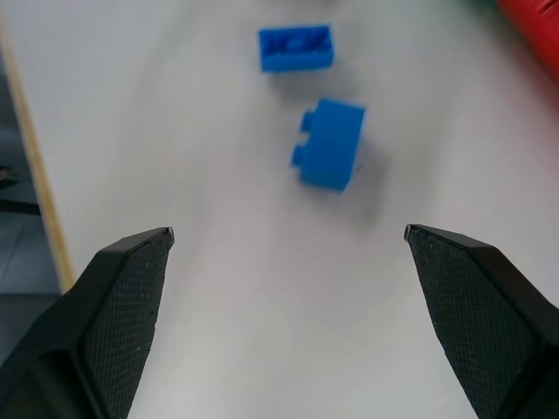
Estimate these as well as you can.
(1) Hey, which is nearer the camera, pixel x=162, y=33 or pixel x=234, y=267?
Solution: Of pixel x=162, y=33 and pixel x=234, y=267, nearest the camera position is pixel x=234, y=267.
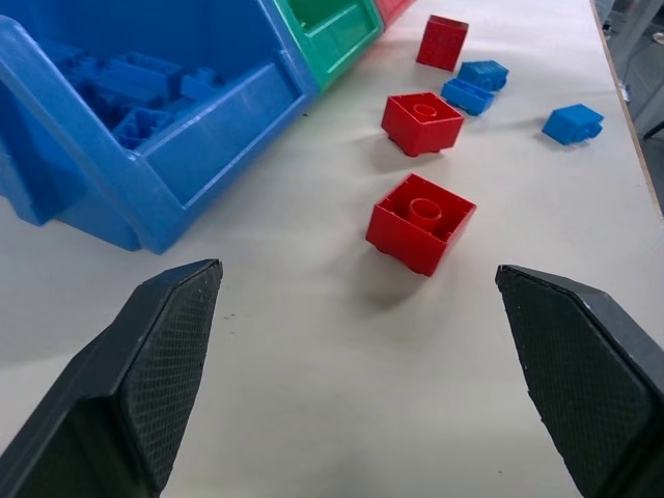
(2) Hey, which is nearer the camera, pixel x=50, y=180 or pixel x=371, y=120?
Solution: Of pixel x=50, y=180 and pixel x=371, y=120, nearest the camera position is pixel x=50, y=180.
